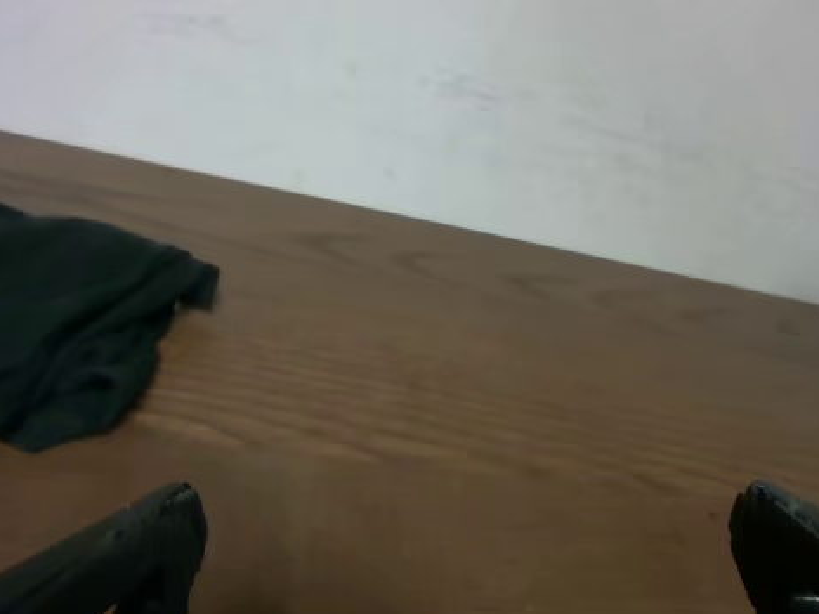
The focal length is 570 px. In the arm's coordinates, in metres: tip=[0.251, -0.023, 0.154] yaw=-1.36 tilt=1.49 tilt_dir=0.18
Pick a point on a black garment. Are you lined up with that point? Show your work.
Black garment: at (47, 293)
Going straight down, the gripper lands: below the picture
Offset right in the picture ≈ -0.206 m
Offset up in the picture ≈ 0.209 m
Picture right, in the arm's axes = (cos(yaw), sin(yaw)) = (cos(-1.36), sin(-1.36)) = (0.209, -0.978)
Picture up, in the arm's axes = (-sin(yaw), cos(yaw)) = (0.978, 0.209)
Move = offset right × picture right + offset up × picture up = -0.206 × (0.209, -0.978) + 0.209 × (0.978, 0.209) = (0.161, 0.245) m
Goal = tip + move = (0.251, -0.023) + (0.161, 0.245) = (0.412, 0.222) m
Length of the move = √(0.161² + 0.245²) = 0.293 m
Lined up (within 0.02 m)? 0.293 ≥ 0.02, so no
